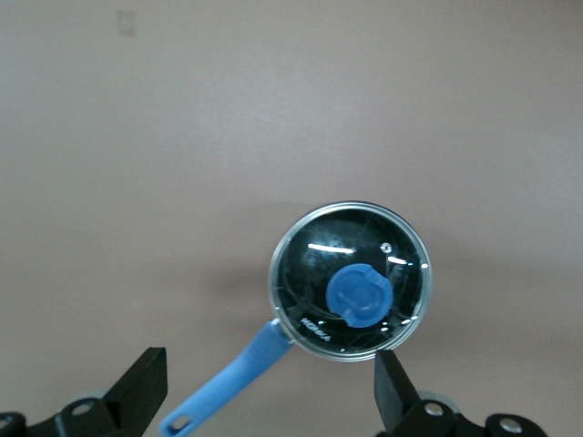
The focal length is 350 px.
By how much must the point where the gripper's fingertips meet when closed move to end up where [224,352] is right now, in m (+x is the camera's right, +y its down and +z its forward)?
(-0.082, 0.110, 0.299)

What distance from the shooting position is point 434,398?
0.476 metres

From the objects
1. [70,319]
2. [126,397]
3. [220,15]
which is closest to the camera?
[126,397]

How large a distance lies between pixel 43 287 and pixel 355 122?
45.0 cm

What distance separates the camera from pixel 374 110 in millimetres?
437

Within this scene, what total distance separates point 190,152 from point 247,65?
127mm

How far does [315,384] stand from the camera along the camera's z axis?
471mm

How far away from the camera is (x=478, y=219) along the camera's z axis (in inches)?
17.84

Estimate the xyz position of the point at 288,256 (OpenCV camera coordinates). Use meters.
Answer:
(-0.006, 0.036, 0.374)

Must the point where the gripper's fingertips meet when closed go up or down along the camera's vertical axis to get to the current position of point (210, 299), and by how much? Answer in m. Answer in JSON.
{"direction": "down", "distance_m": 0.037}

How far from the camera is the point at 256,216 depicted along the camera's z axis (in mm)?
447

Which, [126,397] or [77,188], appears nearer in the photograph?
[126,397]

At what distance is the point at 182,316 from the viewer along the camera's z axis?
458 millimetres

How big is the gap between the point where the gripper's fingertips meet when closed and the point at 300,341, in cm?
22.0

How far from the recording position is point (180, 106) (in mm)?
431

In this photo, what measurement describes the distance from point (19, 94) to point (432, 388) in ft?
2.124

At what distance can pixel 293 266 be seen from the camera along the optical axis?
376 mm

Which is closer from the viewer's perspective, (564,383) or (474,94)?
(474,94)

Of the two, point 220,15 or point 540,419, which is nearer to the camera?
point 220,15

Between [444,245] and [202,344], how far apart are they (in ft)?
1.121

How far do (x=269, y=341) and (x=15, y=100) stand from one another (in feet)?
1.380

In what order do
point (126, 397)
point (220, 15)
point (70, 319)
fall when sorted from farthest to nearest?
point (70, 319) → point (220, 15) → point (126, 397)

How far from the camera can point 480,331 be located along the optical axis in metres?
0.468

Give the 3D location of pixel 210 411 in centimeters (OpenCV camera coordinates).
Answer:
(-8.8, 20.0, 37.0)

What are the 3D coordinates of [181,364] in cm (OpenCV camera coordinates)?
(-14.9, 18.8, 46.4)

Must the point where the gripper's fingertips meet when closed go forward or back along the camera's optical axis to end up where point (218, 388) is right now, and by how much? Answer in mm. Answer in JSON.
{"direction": "forward", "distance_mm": 200}

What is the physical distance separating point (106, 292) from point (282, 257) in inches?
9.86
